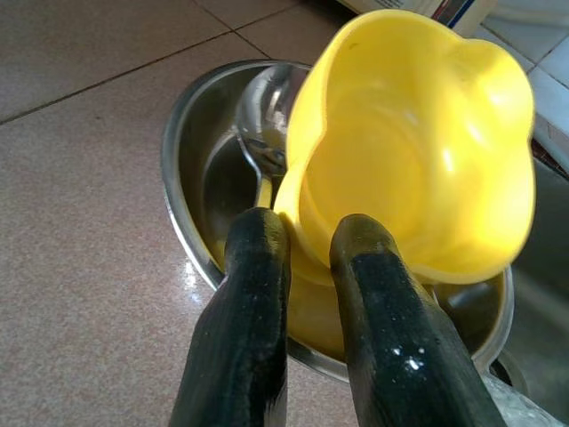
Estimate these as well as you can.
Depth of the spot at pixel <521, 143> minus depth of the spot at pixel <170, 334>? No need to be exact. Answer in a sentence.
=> The spot at pixel <521, 143> is 3 cm farther back.
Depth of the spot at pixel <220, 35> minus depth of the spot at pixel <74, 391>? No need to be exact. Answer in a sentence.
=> The spot at pixel <220, 35> is 14 cm farther back.
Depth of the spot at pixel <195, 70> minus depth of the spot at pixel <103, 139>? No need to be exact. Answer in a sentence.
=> The spot at pixel <195, 70> is 5 cm farther back.
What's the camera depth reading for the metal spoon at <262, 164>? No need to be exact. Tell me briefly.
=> Looks like 15 cm.
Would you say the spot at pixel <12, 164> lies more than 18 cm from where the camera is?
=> No
